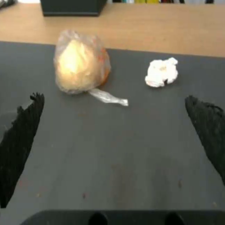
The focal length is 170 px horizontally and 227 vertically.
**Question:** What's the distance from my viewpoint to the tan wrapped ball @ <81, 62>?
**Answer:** ~27.4 cm

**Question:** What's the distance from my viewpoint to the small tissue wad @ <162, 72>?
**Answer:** ~28.6 cm

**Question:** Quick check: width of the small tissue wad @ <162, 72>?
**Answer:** ~4.9 cm

